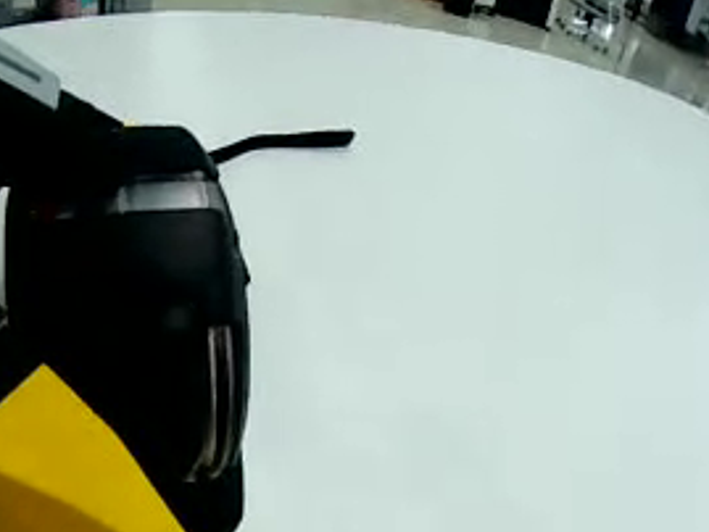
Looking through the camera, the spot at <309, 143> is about 28 cm away.
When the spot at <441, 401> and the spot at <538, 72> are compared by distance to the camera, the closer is the spot at <441, 401>.
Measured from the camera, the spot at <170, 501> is 10 cm away.
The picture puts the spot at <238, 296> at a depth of 9 cm.
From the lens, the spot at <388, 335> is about 20 cm away.
